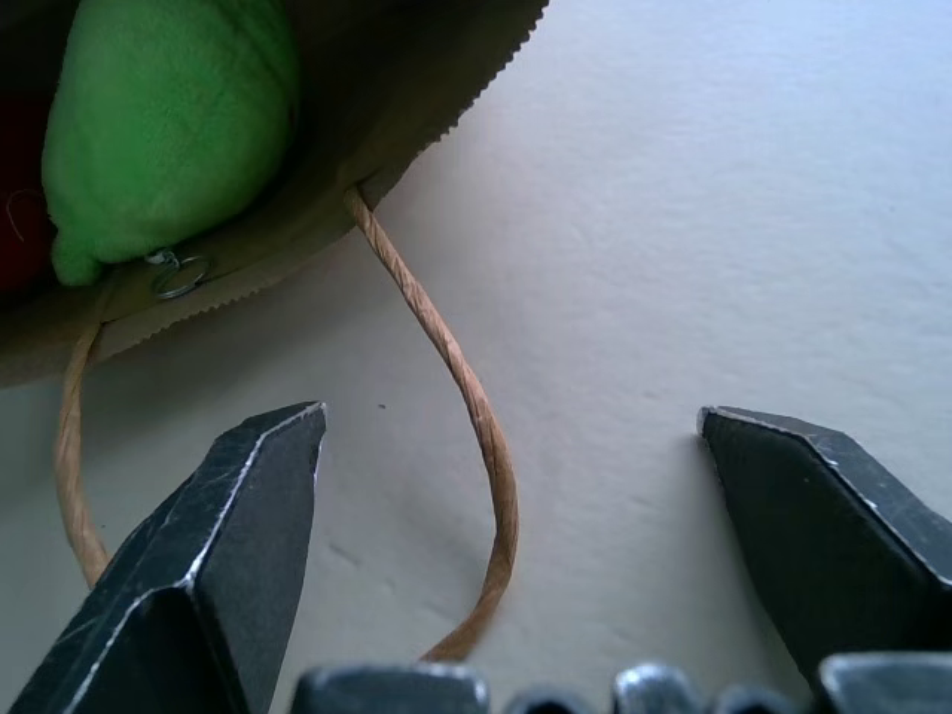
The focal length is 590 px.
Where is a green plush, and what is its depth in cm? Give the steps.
Pixel: (170, 130)
Opposite edges: (46, 142), (287, 142)
Size in pixels = 287 - 46 = 241 px
Physical size ≈ 5.5 cm
Distance = focal length × physical size / size in pixels = 590 × 5.5 / 241 = 13.5 cm
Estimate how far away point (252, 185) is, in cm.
14.0
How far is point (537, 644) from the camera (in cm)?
9.4
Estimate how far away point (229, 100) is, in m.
0.13
